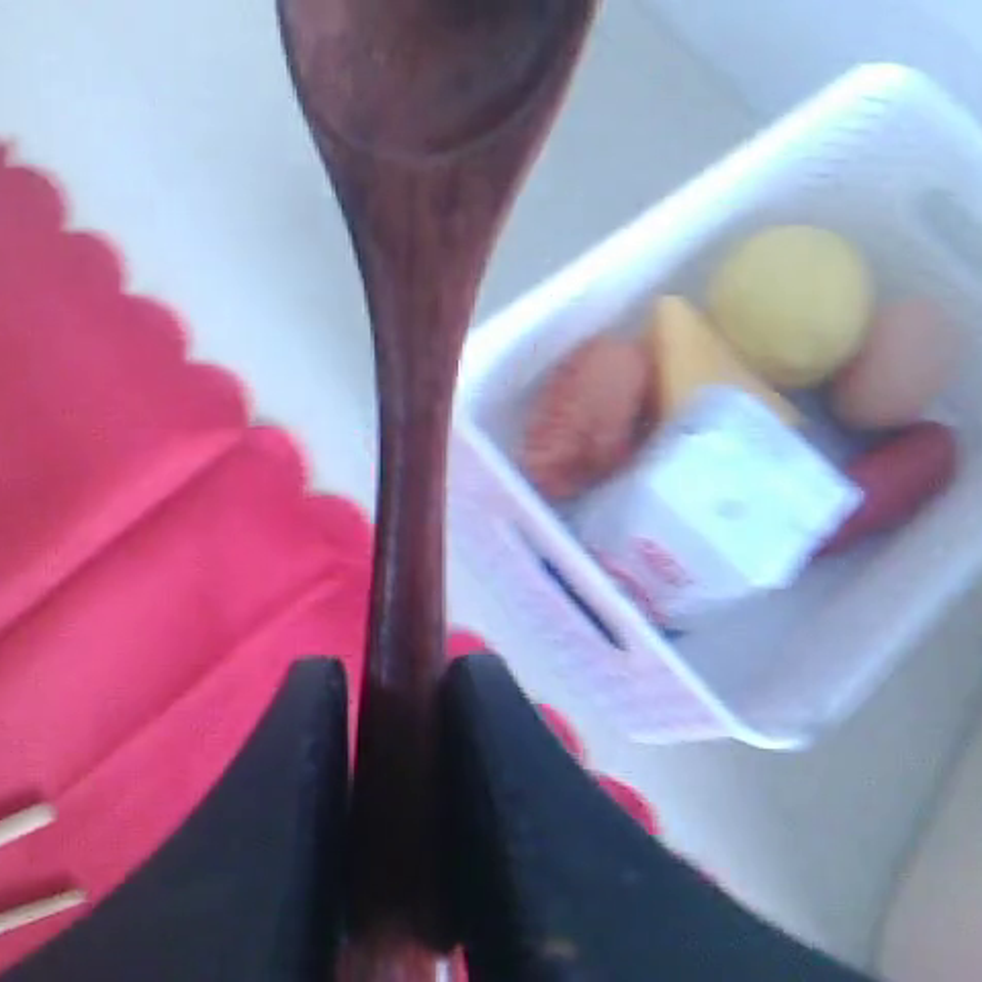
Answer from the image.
Query: Longest visible extent of the egg at x=903, y=367?
Result: around 54 mm
Query: To grasp the egg at x=903, y=367, what opening width is needed?
Result: around 33 mm
Query: Distance, the egg at x=903, y=367 to the dark wooden spoon at x=430, y=97?
Result: around 325 mm
Query: Depth estimate for the egg at x=903, y=367, please.
Result: around 374 mm
